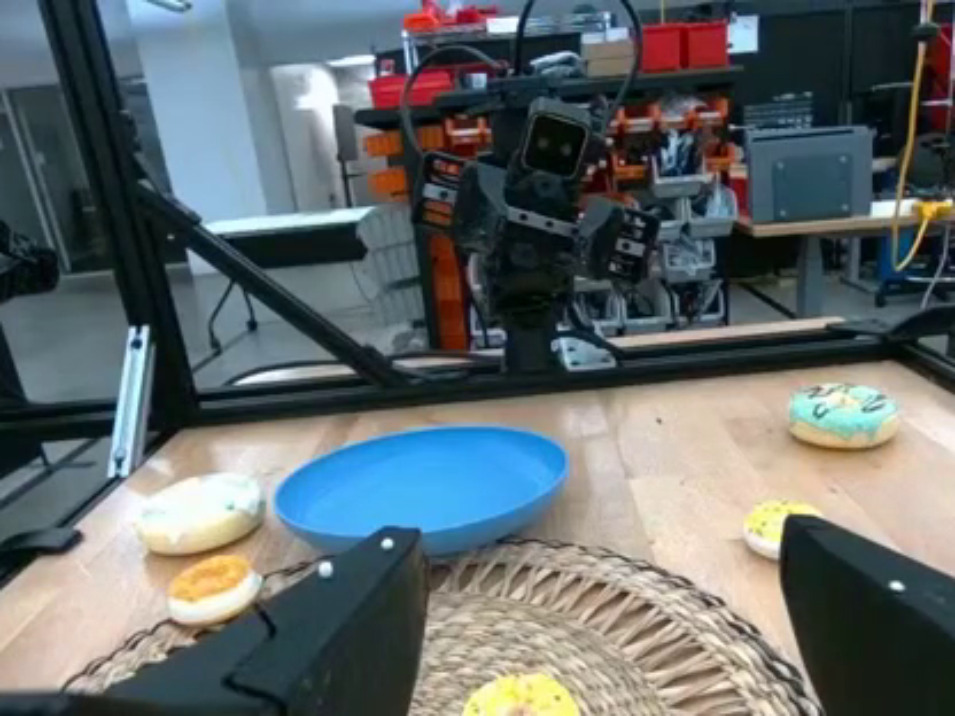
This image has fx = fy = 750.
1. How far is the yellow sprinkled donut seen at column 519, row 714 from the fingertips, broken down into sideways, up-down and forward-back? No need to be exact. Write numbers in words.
left by two centimetres, down by fifteen centimetres and forward by fourteen centimetres
